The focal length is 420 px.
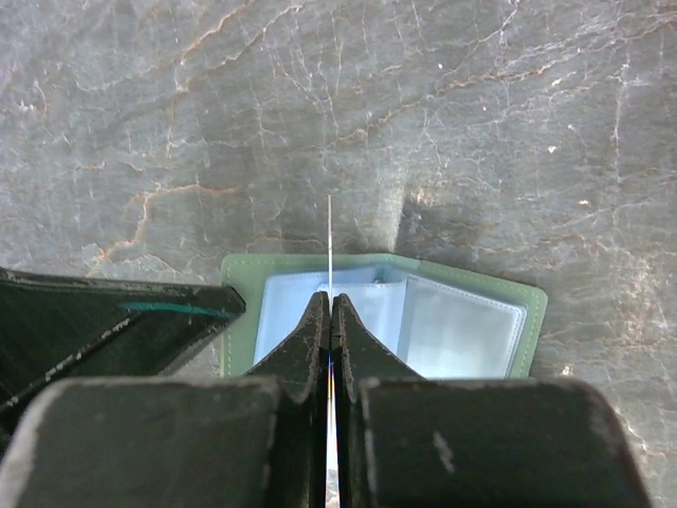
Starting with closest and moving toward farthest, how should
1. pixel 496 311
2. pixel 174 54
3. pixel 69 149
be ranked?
pixel 496 311 < pixel 174 54 < pixel 69 149

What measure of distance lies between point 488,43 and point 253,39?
12.9cm

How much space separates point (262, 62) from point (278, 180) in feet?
0.219

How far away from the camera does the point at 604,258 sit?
171 mm

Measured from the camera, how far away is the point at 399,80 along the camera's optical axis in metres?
0.200

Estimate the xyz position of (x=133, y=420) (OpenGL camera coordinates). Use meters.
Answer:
(-0.016, -0.013, -0.032)

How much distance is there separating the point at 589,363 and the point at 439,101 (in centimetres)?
13.4

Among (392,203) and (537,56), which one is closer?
(537,56)

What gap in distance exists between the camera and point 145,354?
0.474 feet

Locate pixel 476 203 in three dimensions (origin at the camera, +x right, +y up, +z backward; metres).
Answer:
(0.064, 0.024, -0.190)

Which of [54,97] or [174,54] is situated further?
[54,97]

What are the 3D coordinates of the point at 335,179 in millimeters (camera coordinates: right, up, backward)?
(0, 40, -220)

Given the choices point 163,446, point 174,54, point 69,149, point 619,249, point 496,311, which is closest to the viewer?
point 163,446

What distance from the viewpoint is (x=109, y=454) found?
0.101 feet

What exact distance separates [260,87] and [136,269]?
157mm

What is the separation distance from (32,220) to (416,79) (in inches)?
13.20

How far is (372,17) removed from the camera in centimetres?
20.3

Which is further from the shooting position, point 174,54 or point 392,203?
point 174,54

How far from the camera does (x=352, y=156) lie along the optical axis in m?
0.215

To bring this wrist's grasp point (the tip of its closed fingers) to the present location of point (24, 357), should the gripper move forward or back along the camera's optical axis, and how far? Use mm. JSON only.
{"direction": "back", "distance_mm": 20}

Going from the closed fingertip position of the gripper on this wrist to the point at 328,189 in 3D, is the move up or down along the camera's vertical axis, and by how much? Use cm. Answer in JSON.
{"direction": "up", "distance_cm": 5.3}

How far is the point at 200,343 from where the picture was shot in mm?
153

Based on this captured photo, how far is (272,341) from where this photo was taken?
182mm

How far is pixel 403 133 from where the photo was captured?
20.2 centimetres

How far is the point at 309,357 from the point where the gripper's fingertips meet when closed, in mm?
59

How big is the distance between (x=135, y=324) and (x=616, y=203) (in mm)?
191

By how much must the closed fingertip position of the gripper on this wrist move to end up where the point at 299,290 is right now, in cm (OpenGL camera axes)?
(-1.4, 0.3, -2.8)
